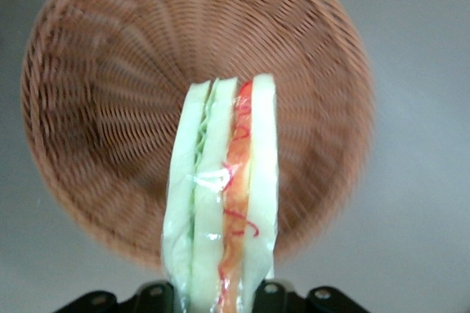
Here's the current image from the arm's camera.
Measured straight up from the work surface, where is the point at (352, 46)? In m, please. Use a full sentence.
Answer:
Relative to the work surface, the height of the point at (352, 46) is 0.055 metres.
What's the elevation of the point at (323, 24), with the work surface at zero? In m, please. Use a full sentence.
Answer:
Relative to the work surface, the height of the point at (323, 24) is 0.048 metres.
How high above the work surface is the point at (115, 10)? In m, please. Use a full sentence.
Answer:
The point at (115, 10) is 0.026 metres above the work surface.
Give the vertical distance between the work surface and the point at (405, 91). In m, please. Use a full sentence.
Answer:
Relative to the work surface, the height of the point at (405, 91) is 0.000 metres.
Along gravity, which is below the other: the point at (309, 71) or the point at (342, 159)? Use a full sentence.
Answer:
Of the point at (309, 71) and the point at (342, 159), the point at (309, 71) is lower.
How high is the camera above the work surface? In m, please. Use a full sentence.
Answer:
The camera is 0.314 metres above the work surface.
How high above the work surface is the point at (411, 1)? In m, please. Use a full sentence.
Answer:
Measured up from the work surface, the point at (411, 1) is at 0.000 metres.
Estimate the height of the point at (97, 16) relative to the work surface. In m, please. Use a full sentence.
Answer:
Measured up from the work surface, the point at (97, 16) is at 0.032 metres.
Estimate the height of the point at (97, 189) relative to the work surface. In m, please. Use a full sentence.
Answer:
The point at (97, 189) is 0.034 metres above the work surface.
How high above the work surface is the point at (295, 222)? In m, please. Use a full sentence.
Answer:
Measured up from the work surface, the point at (295, 222) is at 0.047 metres.
